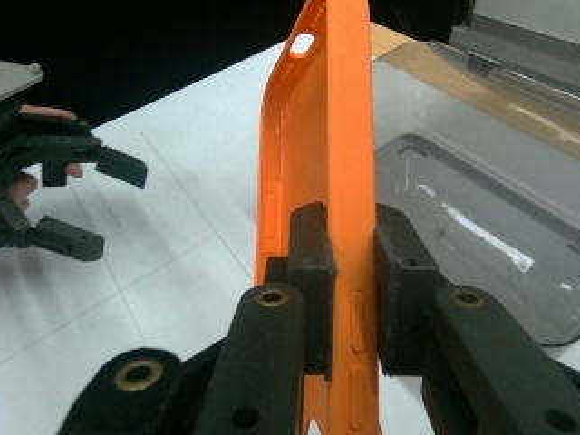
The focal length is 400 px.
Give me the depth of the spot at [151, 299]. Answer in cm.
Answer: Its depth is about 32.4 centimetres.
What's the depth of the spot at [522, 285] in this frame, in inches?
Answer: It's about 11.0 inches away.
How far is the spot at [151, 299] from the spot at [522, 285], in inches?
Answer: Around 11.3 inches, point to point.
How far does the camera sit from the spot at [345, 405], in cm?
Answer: It's 7.9 centimetres away.
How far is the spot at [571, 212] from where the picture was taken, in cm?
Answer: It's roughly 31.1 centimetres from the lens.
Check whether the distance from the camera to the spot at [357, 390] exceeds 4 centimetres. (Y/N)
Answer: Y
